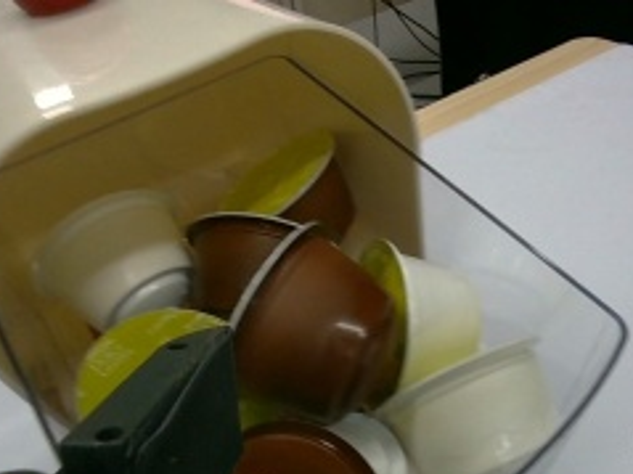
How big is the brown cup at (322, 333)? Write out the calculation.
Physical span ≈ 4.0 cm
Edges: (265, 398), (372, 278)
Apparent span = √((372 - 265)² + (398 - 278)²) = 161 px
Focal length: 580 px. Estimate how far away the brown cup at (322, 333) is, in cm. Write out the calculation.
Distance = focal length × physical span / apparent span = 580 × 4.0 / 161 = 14.4 cm
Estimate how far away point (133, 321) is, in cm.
16.1
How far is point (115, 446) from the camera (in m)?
0.062
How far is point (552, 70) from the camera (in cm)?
57.6
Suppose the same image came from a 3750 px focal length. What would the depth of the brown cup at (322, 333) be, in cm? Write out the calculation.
Distance = focal length × physical span / apparent span = 3750 × 4.0 / 161 = 93.2 cm
